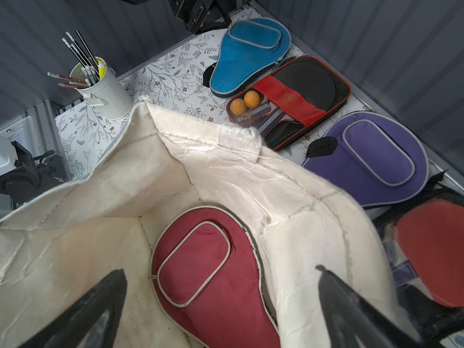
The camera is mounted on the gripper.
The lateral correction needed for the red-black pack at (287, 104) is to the right.
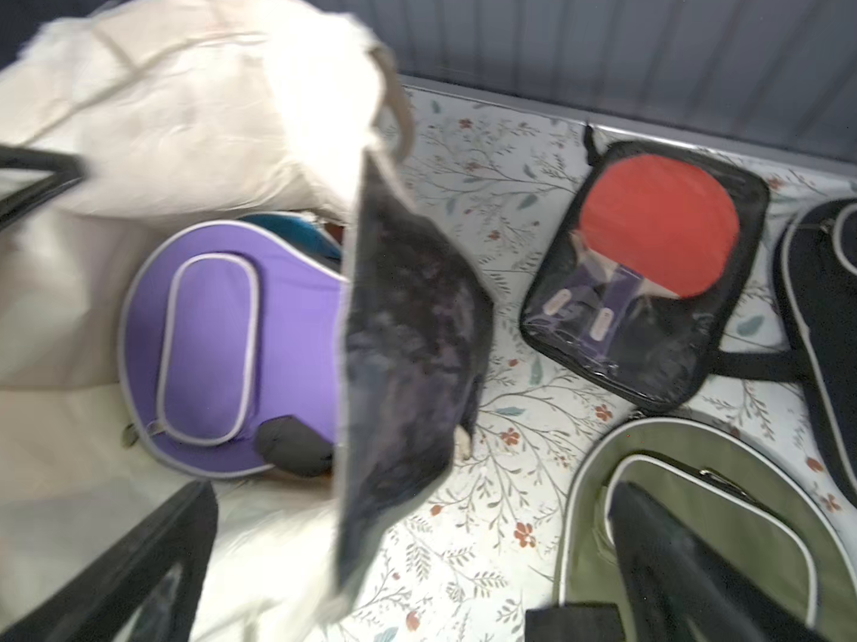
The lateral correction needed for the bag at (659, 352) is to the right.
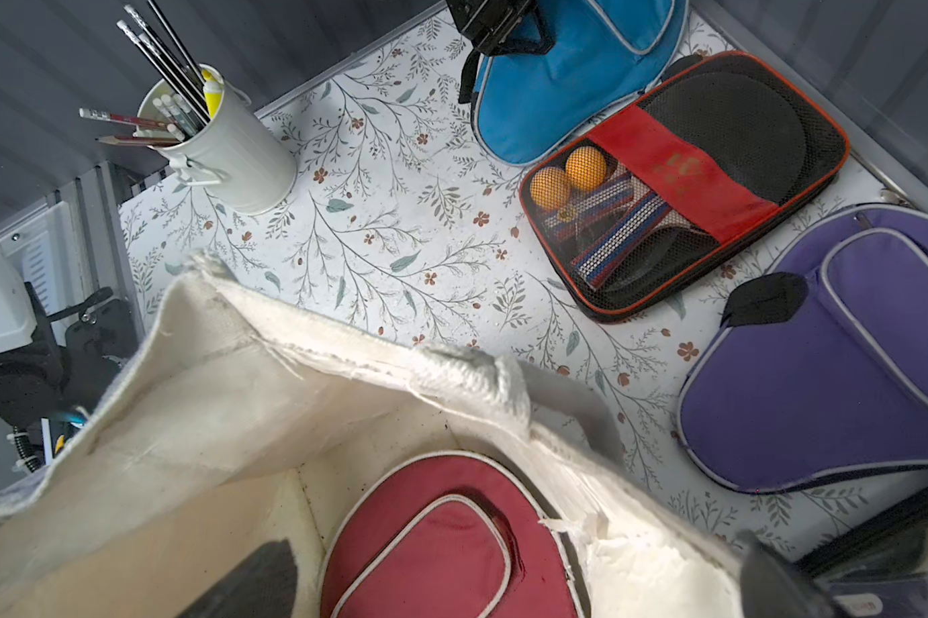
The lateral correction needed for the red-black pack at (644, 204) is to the right.
